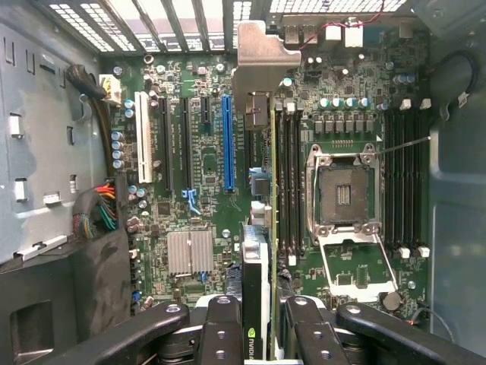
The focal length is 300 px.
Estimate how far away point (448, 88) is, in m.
0.276
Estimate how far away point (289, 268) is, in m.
0.310
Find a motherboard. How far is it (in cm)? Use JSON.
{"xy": [205, 160], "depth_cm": 30.0}
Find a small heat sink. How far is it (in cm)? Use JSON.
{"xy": [190, 251], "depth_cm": 30.1}
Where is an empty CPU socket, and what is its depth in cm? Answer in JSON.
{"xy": [345, 194], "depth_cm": 30.6}
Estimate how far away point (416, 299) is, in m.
0.317
